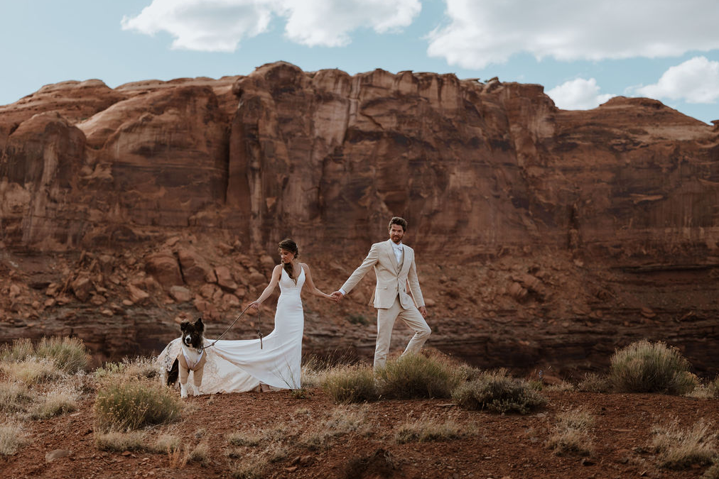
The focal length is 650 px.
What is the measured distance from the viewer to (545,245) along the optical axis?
3362cm

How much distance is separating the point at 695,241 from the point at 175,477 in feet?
112

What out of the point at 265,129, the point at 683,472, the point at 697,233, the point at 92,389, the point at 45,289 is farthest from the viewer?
the point at 697,233

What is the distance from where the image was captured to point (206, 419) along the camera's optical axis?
275 inches

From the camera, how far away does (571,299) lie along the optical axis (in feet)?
99.5

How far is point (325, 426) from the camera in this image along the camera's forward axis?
6.29 meters

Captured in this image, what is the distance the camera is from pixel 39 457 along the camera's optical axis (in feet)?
19.4

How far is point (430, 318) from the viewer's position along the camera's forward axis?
88.8ft

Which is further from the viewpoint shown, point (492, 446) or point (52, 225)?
point (52, 225)

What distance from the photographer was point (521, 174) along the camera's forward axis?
34.5m

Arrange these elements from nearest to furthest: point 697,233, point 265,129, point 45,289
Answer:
1. point 45,289
2. point 265,129
3. point 697,233

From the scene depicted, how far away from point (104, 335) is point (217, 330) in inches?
142

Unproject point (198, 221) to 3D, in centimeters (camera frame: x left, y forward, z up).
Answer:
(660, 2647, 76)

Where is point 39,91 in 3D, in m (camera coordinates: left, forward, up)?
(14.30, 28.83, 6.60)

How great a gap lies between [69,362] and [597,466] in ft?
32.4

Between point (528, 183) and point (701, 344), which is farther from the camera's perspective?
point (528, 183)

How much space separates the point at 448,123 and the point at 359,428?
91.7 ft

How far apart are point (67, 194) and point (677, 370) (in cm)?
2125

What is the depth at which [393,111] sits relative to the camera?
31.7 m

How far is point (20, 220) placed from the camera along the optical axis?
874 inches

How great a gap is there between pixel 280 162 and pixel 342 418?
22.5 meters

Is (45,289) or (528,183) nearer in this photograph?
(45,289)

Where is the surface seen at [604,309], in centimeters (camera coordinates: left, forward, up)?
(-1148, 3034, -327)
